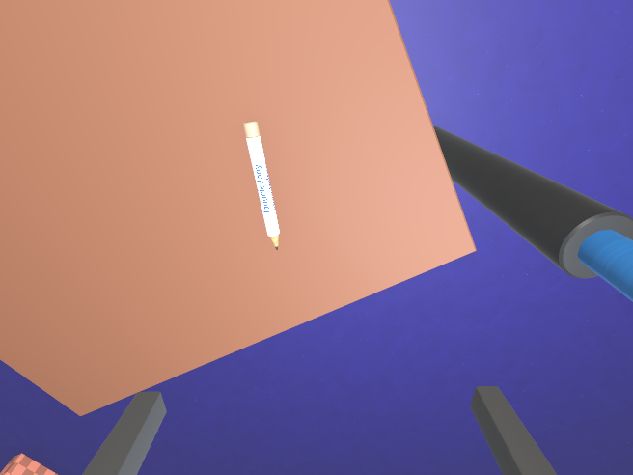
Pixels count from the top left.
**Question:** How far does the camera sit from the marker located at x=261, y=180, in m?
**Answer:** 0.35

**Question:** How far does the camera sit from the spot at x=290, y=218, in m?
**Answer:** 0.38

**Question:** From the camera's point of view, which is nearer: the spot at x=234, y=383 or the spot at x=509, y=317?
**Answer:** spot at x=509, y=317

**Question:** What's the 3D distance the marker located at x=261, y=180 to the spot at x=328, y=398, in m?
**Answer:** 1.46

